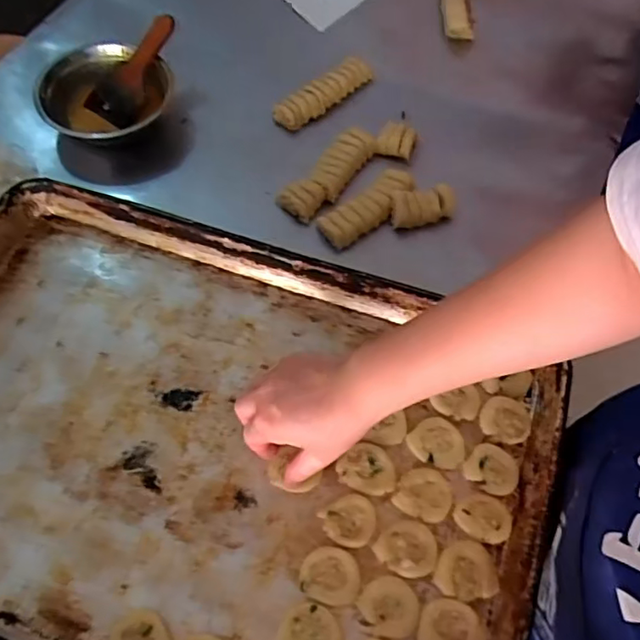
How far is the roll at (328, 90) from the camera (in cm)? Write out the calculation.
Edge pixels: (276, 124), (368, 65)
Physical span ≈ 14.6 cm
Span in pixels = √((368 − 276)² + (124 − 65)²) = 109 px
Focal length ≈ 580 px
Distance from the camera = focal length × physical span ÷ span in pixels = 580 × 14.6 ÷ 109 = 77.7 cm
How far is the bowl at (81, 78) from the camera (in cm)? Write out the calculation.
Edge pixels: (33, 93), (170, 93)
Physical span ≈ 17.6 cm
Span in pixels = 170 − 33 = 137 px
Distance from the camera = focal length × physical span ÷ span in pixels = 580 × 17.6 ÷ 137 = 74.5 cm
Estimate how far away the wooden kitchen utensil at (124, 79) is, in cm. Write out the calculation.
Edge pixels: (173, 16), (104, 119)
Physical span ≈ 15.7 cm
Span in pixels = √((173 − 104)² + (119 − 16)²) = 124 px
Distance from the camera = focal length × physical span ÷ span in pixels = 580 × 15.7 ÷ 124 = 73.4 cm
